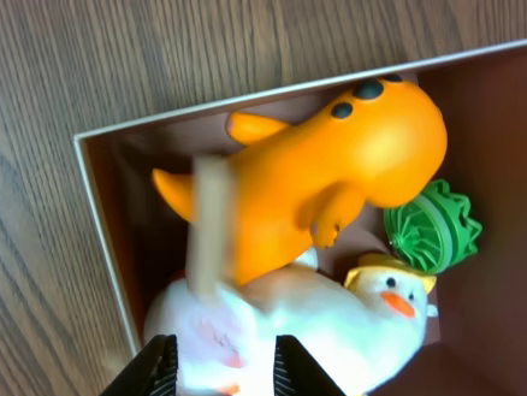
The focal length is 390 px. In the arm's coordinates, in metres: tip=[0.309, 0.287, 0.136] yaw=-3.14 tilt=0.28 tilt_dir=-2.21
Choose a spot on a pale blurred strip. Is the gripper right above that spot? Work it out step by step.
Pale blurred strip: at (212, 229)
Going straight down, the gripper lands at: (177, 226)
Offset right in the image ~ 0.011 m
Offset up in the image ~ 0.013 m
Image right, in the arm's axes = (cos(yaw), sin(yaw)) = (cos(-3.14), sin(-3.14)) = (-1.000, -0.002)
Image up, in the arm's axes = (-sin(yaw), cos(yaw)) = (0.002, -1.000)
Move = offset right * image right + offset up * image up = 0.011 * (-1.000, -0.002) + 0.013 * (0.002, -1.000) = (-0.011, -0.013) m
Goal = tip + move = (0.309, 0.287) + (-0.011, -0.013) = (0.298, 0.274) m
Distance to move = sqrt((-0.011)**2 + (-0.013)**2) = 0.017 m
Lined up (within 0.02 m)? 0.017 < 0.02, so yes
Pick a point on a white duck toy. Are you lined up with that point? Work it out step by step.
White duck toy: at (319, 325)
Going straight down, the gripper lands at: (177, 226)
Offset right in the image ~ 0.058 m
Offset up in the image ~ -0.031 m
Image right, in the arm's axes = (cos(yaw), sin(yaw)) = (cos(-3.14), sin(-3.14)) = (-1.000, -0.002)
Image up, in the arm's axes = (-sin(yaw), cos(yaw)) = (0.002, -1.000)
Move = offset right * image right + offset up * image up = 0.058 * (-1.000, -0.002) + (-0.031) * (0.002, -1.000) = (-0.058, 0.031) m
Goal = tip + move = (0.309, 0.287) + (-0.058, 0.031) = (0.251, 0.318) m
Distance to move = sqrt((-0.058)**2 + 0.031**2) = 0.066 m
Lined up (within 0.02 m)? 0.066 >= 0.02, so no
